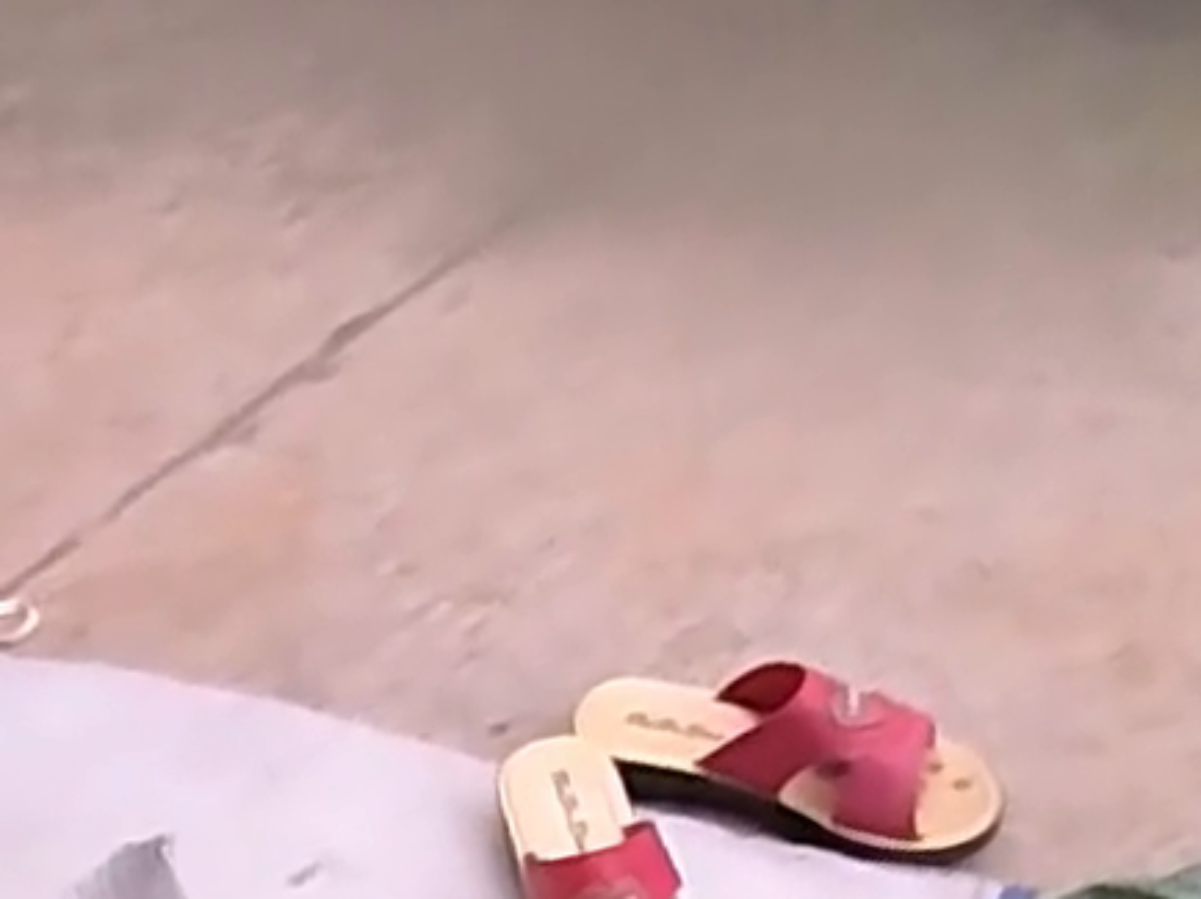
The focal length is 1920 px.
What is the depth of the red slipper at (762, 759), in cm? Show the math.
Edges: (595, 686), (1002, 816)
True span across the line of sight: about 22.9 cm
Span in pixels = sqrt((1002 - 595)^2 + (816 - 686)^2) = 427 px
Depth = focal length * true span / span in pixels = 1920 * 22.9 / 427 = 103.0 cm
